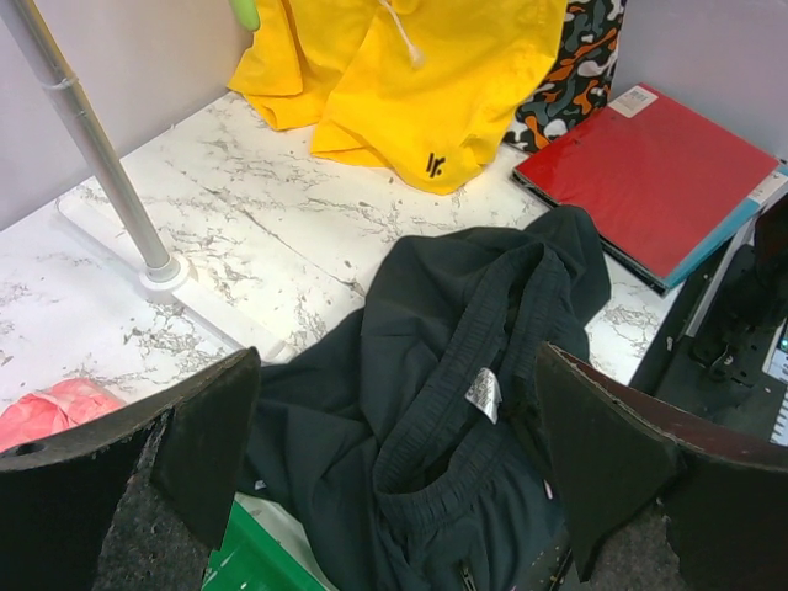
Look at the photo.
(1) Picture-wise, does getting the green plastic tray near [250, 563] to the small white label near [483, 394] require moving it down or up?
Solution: up
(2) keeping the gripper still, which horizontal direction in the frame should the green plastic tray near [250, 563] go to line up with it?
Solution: right
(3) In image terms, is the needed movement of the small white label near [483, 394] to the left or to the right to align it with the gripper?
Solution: left
